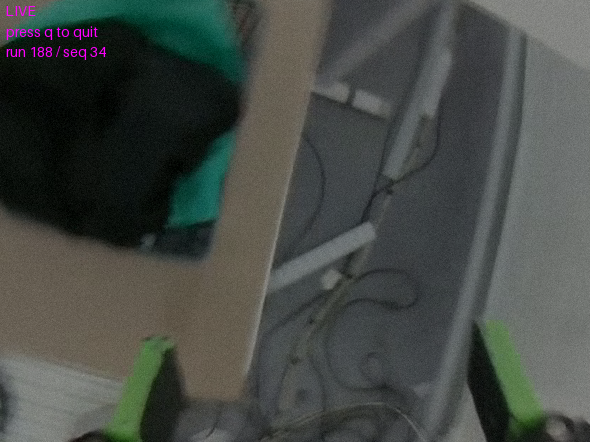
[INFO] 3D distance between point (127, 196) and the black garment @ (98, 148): 4.7 centimeters
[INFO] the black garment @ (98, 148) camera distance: 38.9 centimeters
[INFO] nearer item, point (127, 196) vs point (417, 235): point (127, 196)
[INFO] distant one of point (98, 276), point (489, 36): point (489, 36)
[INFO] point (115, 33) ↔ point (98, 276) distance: 28.8 centimeters
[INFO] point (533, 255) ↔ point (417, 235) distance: 39.7 centimeters
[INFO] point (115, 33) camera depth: 43.9 centimeters
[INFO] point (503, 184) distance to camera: 176.9 centimeters
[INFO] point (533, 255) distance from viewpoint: 153.8 centimeters
